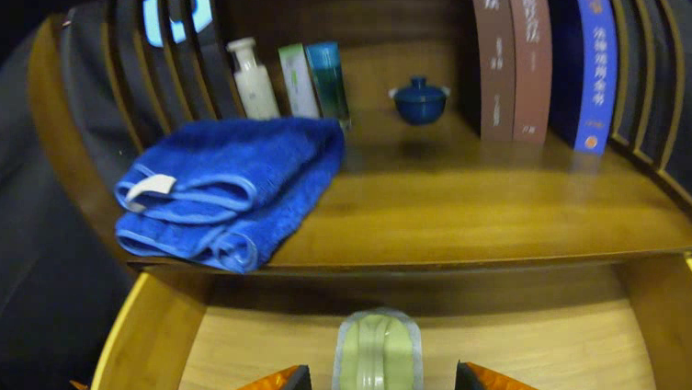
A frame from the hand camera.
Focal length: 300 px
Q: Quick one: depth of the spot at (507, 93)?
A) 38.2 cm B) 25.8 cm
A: B) 25.8 cm
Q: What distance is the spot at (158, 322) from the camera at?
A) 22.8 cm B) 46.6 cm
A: A) 22.8 cm
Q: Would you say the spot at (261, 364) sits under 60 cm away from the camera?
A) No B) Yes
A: B) Yes
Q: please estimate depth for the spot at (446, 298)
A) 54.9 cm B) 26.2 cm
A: B) 26.2 cm
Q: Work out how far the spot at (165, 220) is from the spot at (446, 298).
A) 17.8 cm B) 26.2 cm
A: B) 26.2 cm
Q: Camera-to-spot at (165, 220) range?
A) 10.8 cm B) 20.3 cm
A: B) 20.3 cm
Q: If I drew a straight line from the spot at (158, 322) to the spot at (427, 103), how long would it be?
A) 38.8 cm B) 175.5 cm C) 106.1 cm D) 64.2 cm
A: A) 38.8 cm
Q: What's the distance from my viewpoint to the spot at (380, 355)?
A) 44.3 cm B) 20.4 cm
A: B) 20.4 cm
